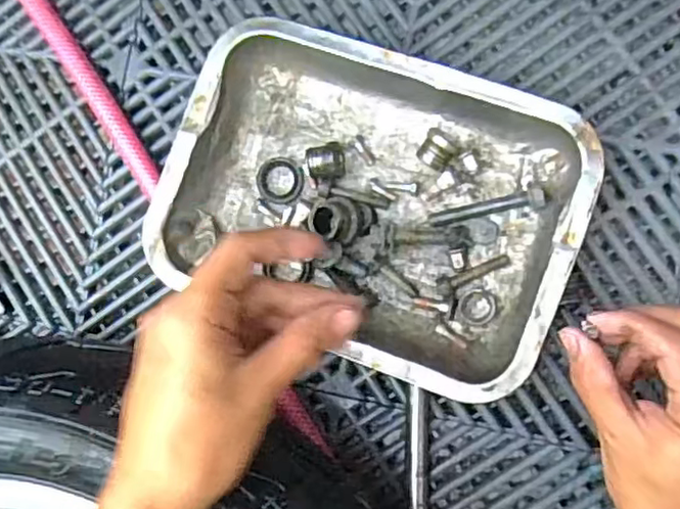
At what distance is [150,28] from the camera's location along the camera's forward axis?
0.487 meters

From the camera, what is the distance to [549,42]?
446 mm

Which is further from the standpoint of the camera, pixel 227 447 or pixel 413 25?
pixel 413 25

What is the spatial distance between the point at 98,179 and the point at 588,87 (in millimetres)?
347

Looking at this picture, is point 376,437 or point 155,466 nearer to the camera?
point 155,466

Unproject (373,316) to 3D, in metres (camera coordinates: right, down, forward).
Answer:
(0.022, 0.041, 0.438)

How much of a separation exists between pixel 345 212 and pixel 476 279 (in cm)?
9.5

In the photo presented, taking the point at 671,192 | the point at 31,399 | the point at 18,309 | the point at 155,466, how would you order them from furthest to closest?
the point at 18,309 → the point at 671,192 → the point at 31,399 → the point at 155,466

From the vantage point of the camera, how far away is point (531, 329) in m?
0.393

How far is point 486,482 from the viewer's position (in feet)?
1.423

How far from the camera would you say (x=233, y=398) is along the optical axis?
0.280 meters

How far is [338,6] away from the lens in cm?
47.2

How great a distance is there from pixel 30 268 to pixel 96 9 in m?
0.198

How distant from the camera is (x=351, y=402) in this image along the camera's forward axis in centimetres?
44.6

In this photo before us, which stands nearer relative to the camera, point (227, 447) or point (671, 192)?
point (227, 447)

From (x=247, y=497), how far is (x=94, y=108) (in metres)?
0.297

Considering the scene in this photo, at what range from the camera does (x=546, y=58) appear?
1.458 feet

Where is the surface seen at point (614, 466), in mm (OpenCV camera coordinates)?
(144, 111, 347)

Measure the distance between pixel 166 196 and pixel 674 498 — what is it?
336 millimetres

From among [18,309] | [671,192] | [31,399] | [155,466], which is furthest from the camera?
[18,309]

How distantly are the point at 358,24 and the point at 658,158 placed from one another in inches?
8.67

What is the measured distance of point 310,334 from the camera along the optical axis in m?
0.309

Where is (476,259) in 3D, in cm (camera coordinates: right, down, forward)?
(8.9, 0.3, 43.5)
